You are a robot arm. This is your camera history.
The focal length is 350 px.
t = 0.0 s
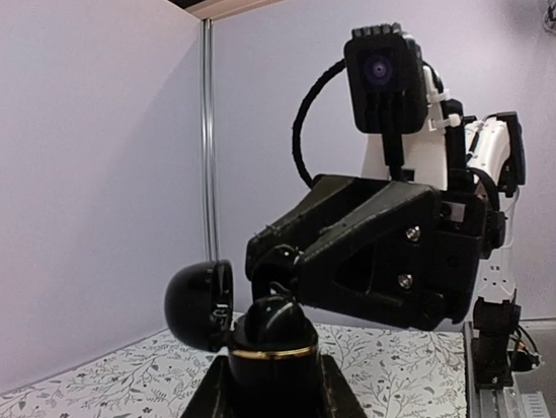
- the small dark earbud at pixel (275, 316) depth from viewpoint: 8 centimeters
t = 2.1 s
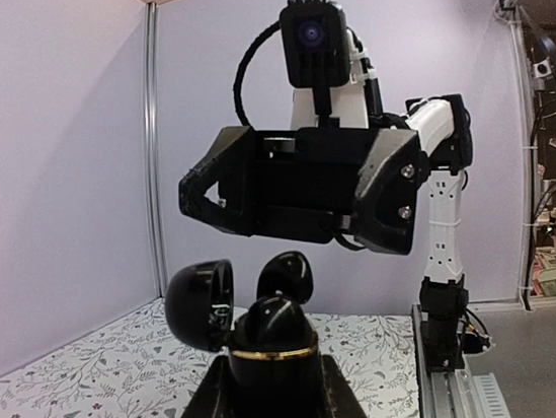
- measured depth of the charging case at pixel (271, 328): 7 centimeters
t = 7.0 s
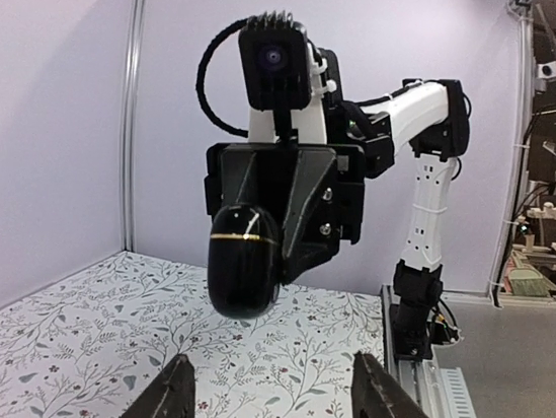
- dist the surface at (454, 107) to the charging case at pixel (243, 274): 45 centimeters
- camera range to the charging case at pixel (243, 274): 12 centimeters
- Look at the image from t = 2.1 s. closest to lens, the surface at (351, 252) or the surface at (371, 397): the surface at (371, 397)
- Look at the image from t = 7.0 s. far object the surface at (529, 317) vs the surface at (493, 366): the surface at (529, 317)
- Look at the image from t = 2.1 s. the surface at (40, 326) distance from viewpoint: 60 centimeters
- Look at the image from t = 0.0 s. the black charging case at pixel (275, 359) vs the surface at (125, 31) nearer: the black charging case at pixel (275, 359)
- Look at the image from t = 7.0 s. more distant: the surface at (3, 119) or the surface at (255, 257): the surface at (3, 119)
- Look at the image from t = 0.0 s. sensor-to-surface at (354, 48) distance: 15 centimeters
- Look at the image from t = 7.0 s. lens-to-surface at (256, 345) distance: 56 centimeters
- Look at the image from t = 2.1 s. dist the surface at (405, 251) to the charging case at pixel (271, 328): 11 centimeters
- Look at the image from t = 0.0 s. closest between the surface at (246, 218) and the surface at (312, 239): the surface at (312, 239)
